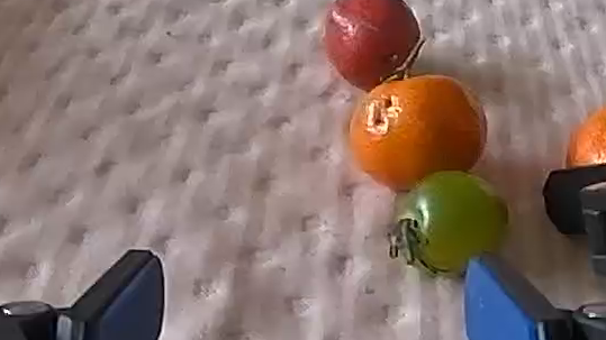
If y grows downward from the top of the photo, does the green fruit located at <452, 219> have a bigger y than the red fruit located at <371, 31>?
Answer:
Yes.
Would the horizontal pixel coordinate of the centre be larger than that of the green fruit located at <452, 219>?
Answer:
No.
